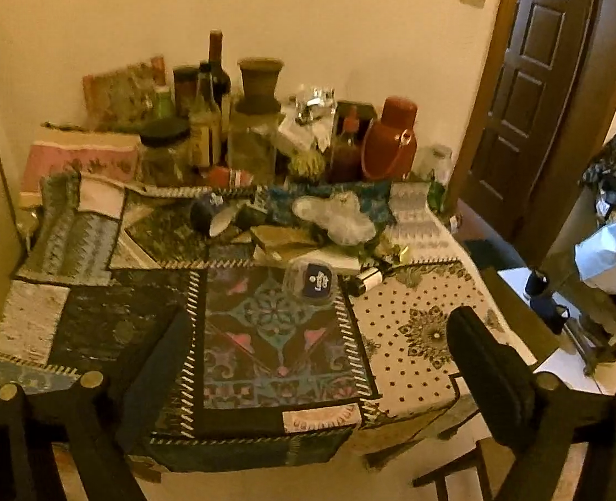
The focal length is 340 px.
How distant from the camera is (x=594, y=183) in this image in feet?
3.540

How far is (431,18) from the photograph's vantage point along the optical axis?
0.693 m

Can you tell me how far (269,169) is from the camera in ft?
2.046

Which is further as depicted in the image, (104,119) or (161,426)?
(104,119)

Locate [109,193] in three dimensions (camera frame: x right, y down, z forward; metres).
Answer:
(-0.336, -0.088, 0.496)

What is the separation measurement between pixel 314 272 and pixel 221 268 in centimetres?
13.4

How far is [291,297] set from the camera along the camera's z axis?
45.7cm

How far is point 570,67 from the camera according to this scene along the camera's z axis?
1055 mm

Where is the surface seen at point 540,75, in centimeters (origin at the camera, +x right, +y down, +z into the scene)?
(116.4, -84.0, 122.5)

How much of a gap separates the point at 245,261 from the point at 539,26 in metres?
1.761

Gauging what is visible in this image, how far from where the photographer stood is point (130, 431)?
70mm

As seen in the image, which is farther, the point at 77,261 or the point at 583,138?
the point at 583,138

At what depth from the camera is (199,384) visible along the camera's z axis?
348 millimetres

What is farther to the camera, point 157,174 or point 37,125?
point 37,125

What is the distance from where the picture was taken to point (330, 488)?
0.818m

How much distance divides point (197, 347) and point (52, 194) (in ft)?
1.210

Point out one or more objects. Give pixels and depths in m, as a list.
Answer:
- small bottle (368, 279): 0.466 m
- red flask (390, 147): 0.581 m
- tabletop (428, 337): 0.425 m

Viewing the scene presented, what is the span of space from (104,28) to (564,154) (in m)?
1.868
